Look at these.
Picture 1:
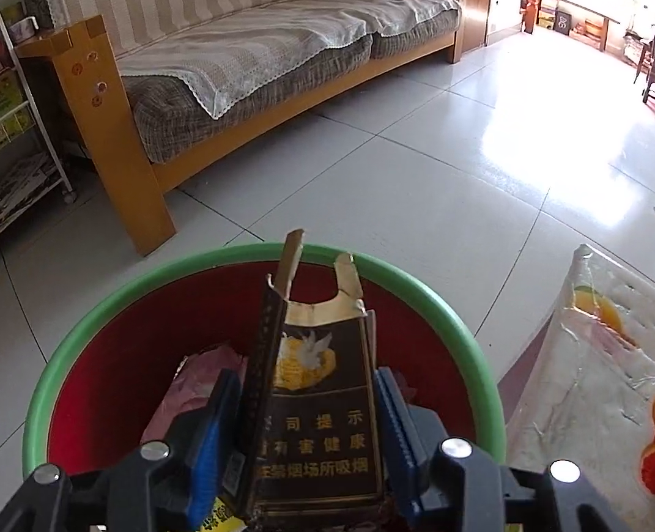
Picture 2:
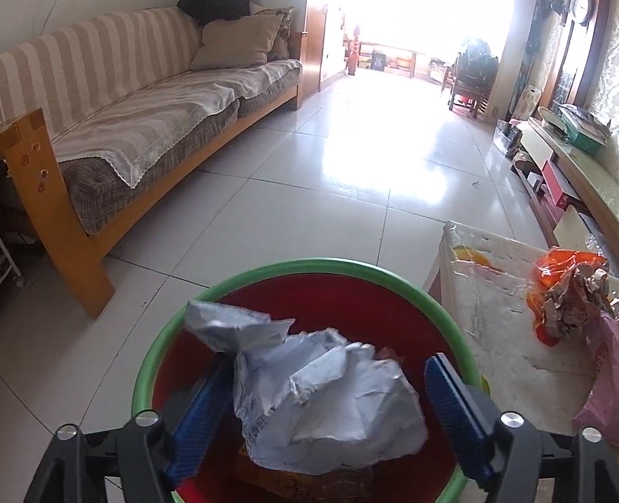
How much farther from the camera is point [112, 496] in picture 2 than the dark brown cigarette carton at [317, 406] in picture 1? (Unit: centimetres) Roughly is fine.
29
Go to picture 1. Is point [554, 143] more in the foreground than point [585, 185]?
No
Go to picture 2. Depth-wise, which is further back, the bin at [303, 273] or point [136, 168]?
point [136, 168]
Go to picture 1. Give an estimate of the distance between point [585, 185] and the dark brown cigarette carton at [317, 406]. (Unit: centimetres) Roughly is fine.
136
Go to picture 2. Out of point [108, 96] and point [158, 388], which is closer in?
point [158, 388]
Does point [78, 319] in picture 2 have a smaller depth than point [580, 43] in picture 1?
Yes
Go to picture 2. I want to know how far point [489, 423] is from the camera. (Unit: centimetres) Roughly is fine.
6
